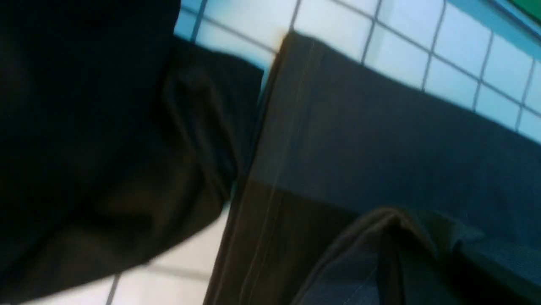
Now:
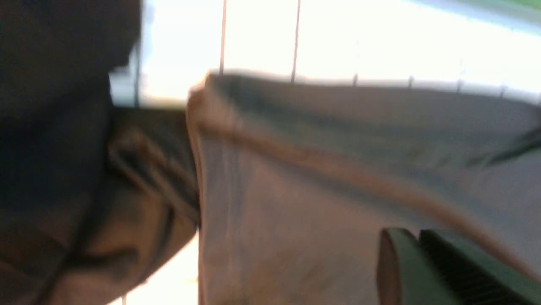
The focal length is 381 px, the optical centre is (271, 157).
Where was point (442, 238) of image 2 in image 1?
on the gripper
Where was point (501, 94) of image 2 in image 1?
out of view
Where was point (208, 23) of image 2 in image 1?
out of view
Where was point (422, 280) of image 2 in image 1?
on the gripper
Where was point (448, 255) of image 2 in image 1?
on the gripper
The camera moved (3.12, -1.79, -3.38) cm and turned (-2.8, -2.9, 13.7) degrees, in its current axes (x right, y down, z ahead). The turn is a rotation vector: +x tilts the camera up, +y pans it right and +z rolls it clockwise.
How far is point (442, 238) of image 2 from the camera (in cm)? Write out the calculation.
Match in image 1: it moves with the camera, so can't triangulate
Depth ≈ 10.7 cm
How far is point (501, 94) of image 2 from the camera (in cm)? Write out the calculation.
Match in image 1: out of view, so can't triangulate
Depth ≈ 32.0 cm
